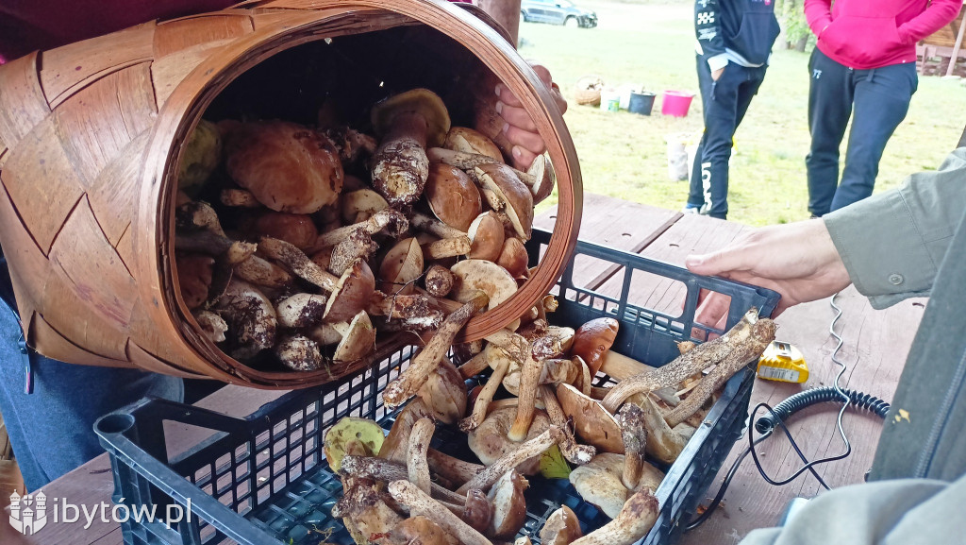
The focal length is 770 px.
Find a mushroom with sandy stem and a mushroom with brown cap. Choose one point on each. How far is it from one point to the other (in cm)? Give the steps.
Mushroom with sandy stem: pixel (699, 360), depth: about 64.7 cm
Mushroom with brown cap: pixel (284, 165), depth: about 62.0 cm
Gap in the image plane: about 37.6 cm
Depth gap = 64.7 - 62.0 = 2.7 cm
Straight-line distance = sqrt(gap in the image plane^2 + depth gap^2) = sqrt(37.6^2 + 2.7^2) = 37.7 cm
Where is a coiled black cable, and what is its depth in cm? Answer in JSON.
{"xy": [815, 400], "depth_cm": 74.2}
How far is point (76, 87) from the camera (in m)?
0.522
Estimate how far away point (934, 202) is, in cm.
65.4
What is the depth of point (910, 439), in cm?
40.2
